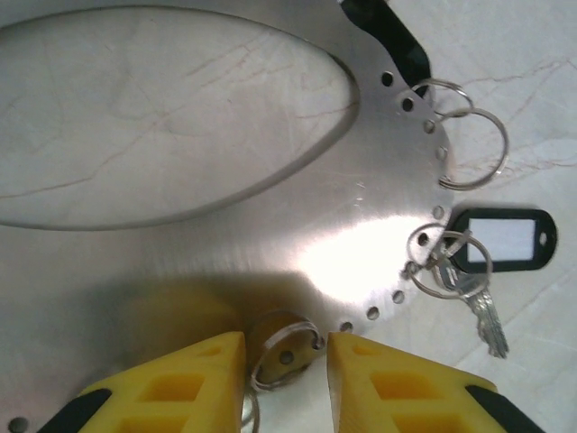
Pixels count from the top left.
Which of pixel (121, 135) and pixel (410, 125) is at the front, depth-wise? -> In this photo, of pixel (121, 135) and pixel (410, 125), the one closer to the camera is pixel (121, 135).
How far does the camera sit from pixel (179, 23), in inches? -> Looking through the camera, pixel (179, 23) is about 3.5 inches away.
Let me know the depth of pixel (19, 289). Report lengths in inches. -> From the viewpoint of this photo, pixel (19, 289) is 3.3 inches away.
Quick one: depth of pixel (185, 43), in inches? -> The estimated depth of pixel (185, 43) from the camera is 3.6 inches.
Pixel (46, 414) is how far from the camera, in inches? -> In this image, the depth of pixel (46, 414) is roughly 3.4 inches.
If I'm looking through this camera, how far away is pixel (170, 289), in inches? -> Relative to the camera, pixel (170, 289) sits at a depth of 3.6 inches.
Q: distance between pixel (185, 43) and pixel (46, 414), in inches? -> distance from pixel (185, 43) to pixel (46, 414) is roughly 3.9 inches
What is the distance between pixel (170, 289) and pixel (179, 23), measured point to point, in inches? -> The distance from pixel (170, 289) to pixel (179, 23) is 2.7 inches.
